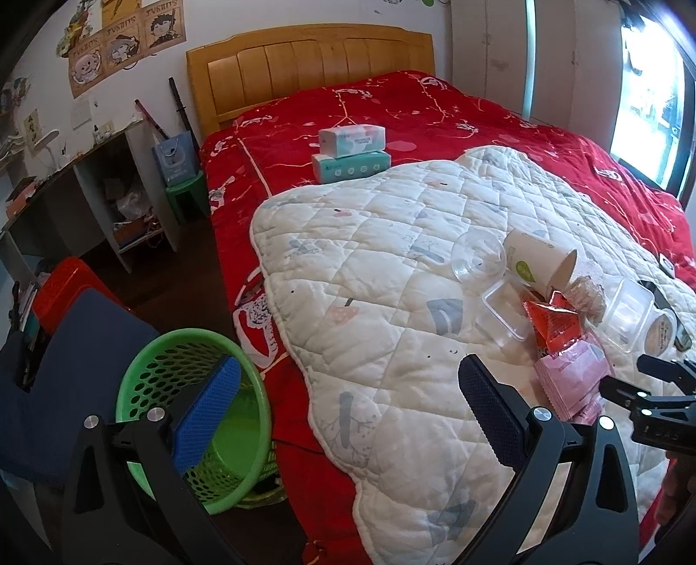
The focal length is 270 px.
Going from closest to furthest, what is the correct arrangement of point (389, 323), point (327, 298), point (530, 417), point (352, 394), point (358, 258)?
point (530, 417) → point (352, 394) → point (389, 323) → point (327, 298) → point (358, 258)

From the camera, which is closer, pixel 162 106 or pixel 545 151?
pixel 545 151

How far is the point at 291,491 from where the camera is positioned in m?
0.220

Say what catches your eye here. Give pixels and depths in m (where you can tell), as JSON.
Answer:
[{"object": "red bedspread", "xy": [392, 100], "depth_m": 1.245}, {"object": "red crate", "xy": [65, 282]}, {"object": "green mesh basket", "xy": [243, 427]}]

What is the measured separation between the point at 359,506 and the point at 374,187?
458mm

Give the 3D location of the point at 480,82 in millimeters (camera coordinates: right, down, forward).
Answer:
(1061, -1619, 1548)

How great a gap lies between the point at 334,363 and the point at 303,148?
626 mm

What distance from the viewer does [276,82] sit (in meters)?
1.241

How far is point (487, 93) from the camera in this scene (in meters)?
1.565

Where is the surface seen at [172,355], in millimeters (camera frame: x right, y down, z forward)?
(-286, 120, 350)

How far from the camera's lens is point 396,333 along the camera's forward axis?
238mm

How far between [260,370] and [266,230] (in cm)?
22.8

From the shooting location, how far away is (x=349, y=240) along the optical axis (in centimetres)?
34.1

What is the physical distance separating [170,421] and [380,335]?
7.70 inches

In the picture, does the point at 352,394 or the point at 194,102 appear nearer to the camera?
the point at 352,394

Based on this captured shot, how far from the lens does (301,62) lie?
4.003ft

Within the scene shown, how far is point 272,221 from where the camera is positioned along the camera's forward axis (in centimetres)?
42.6

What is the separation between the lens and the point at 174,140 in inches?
45.14
